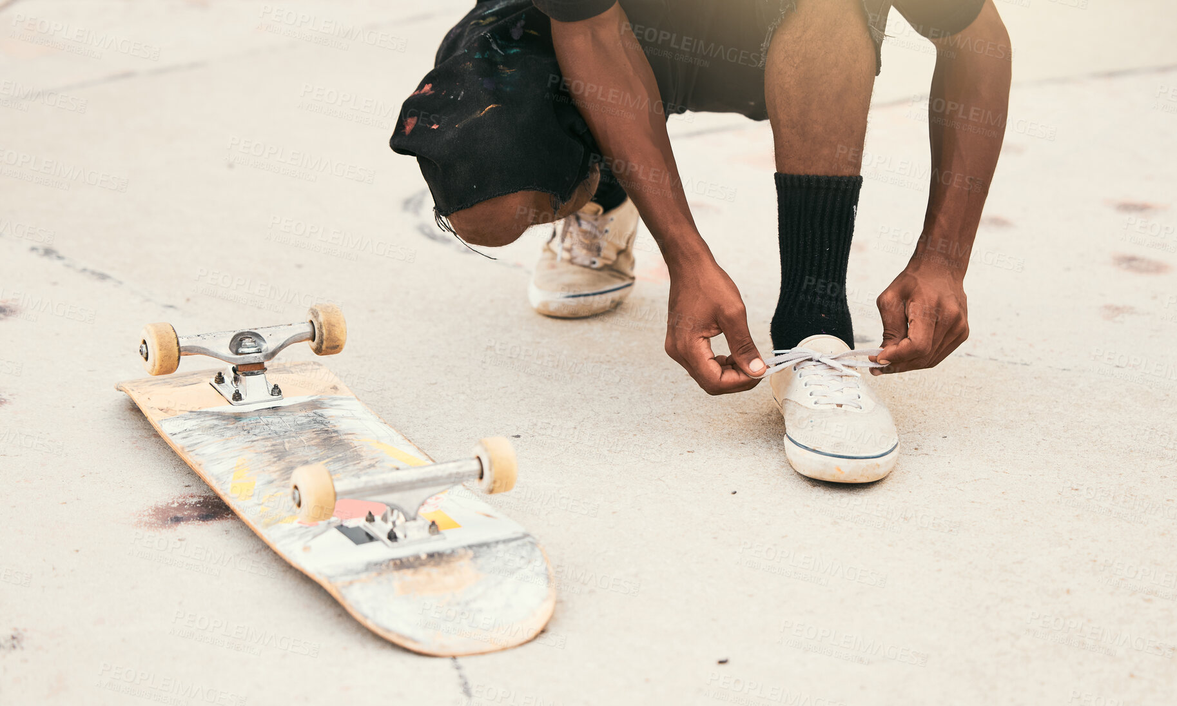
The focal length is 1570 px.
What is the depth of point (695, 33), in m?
1.916
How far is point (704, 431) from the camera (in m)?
1.770
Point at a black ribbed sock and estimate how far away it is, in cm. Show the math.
Pixel: (815, 258)
Edges: (807, 336), (819, 178)
Size in pixels = sqrt((819 - 807)^2 + (336 - 178)^2) = 158 px
Actual size: about 17.5 cm
Distance = focal length * actual size / size in pixels = 1570 * 17.5 / 158 = 173.9 cm
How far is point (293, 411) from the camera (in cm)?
171.0
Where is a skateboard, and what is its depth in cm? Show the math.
Pixel: (350, 489)
Edges: (145, 333), (541, 630)
Size in pixels = sqrt((541 - 145)^2 + (630 - 333)^2) = 495 px
Actual size: about 46.6 cm
Distance = focal length * actual size / size in pixels = 1570 * 46.6 / 495 = 147.8 cm
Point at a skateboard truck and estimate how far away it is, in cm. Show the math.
Pixel: (401, 489)
Edges: (296, 507), (517, 470)
Size in pixels = sqrt((517 - 296)^2 + (507 - 470)^2) = 224 px
Actual size: about 20.6 cm
Distance = focal length * actual size / size in pixels = 1570 * 20.6 / 224 = 144.4 cm
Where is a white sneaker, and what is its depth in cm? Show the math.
Pixel: (832, 412)
Edges: (797, 345), (867, 481)
Size in pixels = sqrt((867 - 797)^2 + (481 - 345)^2) = 153 px
Actual size: about 16.2 cm
Distance = focal length * actual size / size in pixels = 1570 * 16.2 / 153 = 166.2 cm
